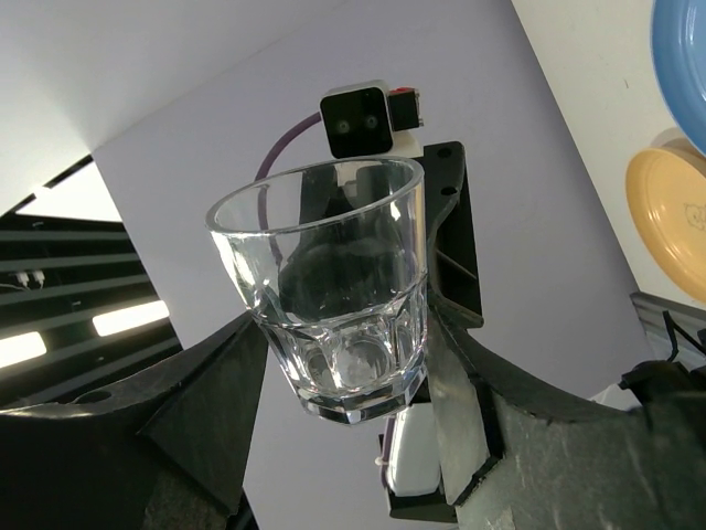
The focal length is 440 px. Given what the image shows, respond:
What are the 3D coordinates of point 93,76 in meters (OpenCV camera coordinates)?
(-0.436, -0.302, 0.696)

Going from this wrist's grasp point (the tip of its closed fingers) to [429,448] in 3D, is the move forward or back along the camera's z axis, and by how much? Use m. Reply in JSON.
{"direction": "forward", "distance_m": 0.279}

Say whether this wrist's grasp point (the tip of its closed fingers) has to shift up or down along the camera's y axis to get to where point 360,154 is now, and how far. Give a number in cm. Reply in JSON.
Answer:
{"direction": "up", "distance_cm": 8.7}

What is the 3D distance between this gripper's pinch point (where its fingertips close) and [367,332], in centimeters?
3.3

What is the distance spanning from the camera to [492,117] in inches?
31.07

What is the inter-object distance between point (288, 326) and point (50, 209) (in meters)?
1.325

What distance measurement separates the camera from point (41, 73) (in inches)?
25.28

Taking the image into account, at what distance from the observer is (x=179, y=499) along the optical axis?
77mm

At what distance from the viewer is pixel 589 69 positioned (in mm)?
580

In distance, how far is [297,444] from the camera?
0.890 m

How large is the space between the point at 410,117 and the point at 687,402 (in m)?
0.251

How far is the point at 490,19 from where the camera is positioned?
776mm

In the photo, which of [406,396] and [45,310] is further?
[45,310]

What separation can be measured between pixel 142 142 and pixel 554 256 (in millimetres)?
853

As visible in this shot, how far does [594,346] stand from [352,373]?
811mm

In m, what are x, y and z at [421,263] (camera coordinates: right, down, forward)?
(0.017, 0.000, 0.125)

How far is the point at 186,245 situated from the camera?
90.6cm

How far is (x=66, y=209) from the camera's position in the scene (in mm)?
1183

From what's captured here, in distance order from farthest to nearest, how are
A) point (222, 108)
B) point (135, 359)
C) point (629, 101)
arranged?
1. point (135, 359)
2. point (222, 108)
3. point (629, 101)

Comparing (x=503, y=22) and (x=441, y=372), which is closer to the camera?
(x=441, y=372)

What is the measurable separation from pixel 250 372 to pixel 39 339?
7.799 feet

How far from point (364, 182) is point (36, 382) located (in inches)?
94.63

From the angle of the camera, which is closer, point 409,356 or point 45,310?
point 409,356

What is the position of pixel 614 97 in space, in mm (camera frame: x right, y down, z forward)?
(326, -212, 551)

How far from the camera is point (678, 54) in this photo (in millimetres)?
387

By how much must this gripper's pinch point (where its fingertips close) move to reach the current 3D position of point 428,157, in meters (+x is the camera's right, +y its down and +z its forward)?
(0.041, -0.074, 0.081)

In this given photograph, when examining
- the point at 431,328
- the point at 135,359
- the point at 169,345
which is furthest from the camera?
the point at 169,345
